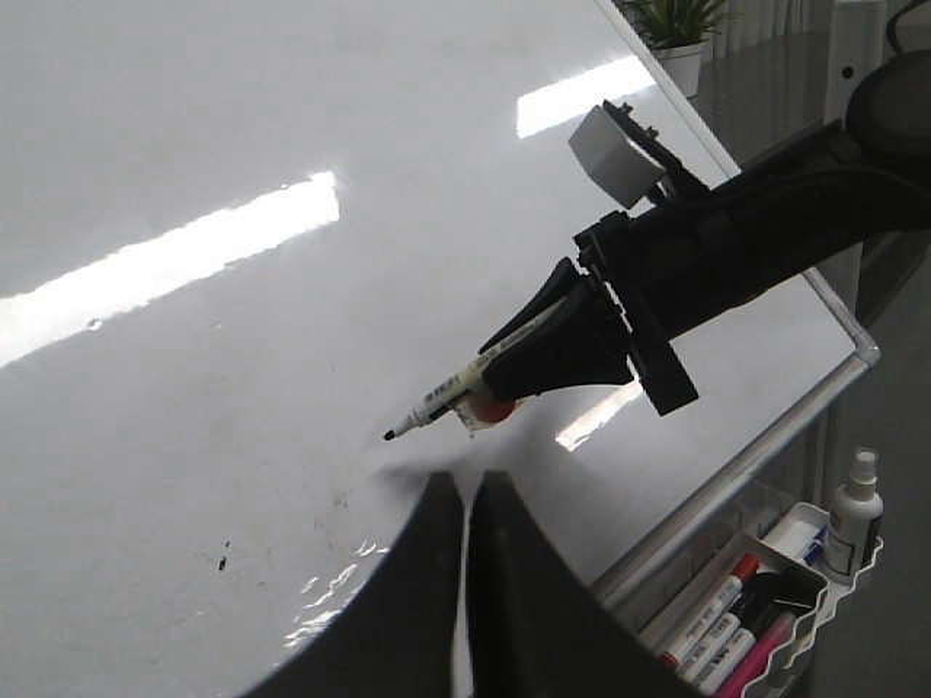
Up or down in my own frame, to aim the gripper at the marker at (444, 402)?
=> Down
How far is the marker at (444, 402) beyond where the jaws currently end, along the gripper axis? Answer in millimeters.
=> 236 mm
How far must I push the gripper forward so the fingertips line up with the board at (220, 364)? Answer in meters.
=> 0.260 m
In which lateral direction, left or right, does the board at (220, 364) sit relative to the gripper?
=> Left
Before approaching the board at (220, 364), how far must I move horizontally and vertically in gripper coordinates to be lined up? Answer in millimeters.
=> Left 129 mm, down 87 mm
